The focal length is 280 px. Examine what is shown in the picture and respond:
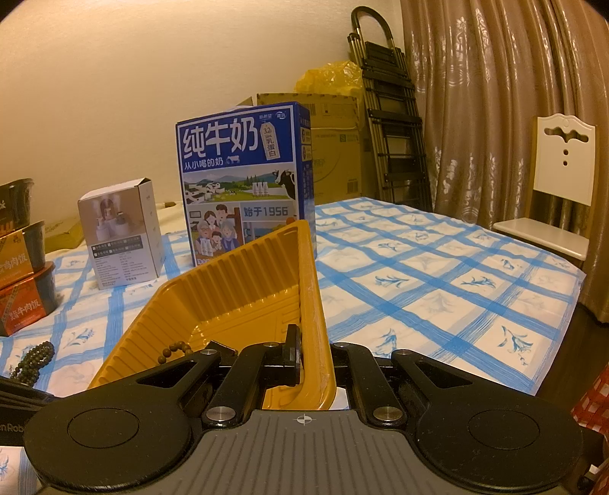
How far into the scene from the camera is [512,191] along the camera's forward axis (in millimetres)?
1176

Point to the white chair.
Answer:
[559, 190]

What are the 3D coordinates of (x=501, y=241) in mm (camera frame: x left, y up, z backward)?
(-466, 51, -555)

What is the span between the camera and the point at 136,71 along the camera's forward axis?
91.3cm

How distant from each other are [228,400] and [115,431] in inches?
1.12

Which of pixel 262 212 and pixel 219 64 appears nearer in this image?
pixel 262 212

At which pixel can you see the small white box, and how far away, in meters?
(121,236), 0.440 meters

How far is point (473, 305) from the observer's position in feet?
1.119

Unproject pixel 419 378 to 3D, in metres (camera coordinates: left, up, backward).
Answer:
(-0.030, -0.030, -0.065)

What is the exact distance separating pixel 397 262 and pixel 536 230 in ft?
2.728

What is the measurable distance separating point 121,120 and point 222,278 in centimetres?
116.4

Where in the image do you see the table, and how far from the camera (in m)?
(437, 289), 0.392 m

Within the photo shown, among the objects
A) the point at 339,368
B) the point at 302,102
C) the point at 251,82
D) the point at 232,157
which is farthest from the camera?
the point at 251,82

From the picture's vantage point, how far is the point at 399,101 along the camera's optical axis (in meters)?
1.526

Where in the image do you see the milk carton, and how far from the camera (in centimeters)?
(243, 179), 43.6 centimeters

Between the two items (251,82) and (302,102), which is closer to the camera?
(302,102)

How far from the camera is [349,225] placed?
2.385 ft

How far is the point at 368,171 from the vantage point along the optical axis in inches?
57.61

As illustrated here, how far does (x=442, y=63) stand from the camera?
1259 millimetres

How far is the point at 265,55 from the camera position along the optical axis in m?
1.172

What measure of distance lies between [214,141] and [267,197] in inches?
5.25
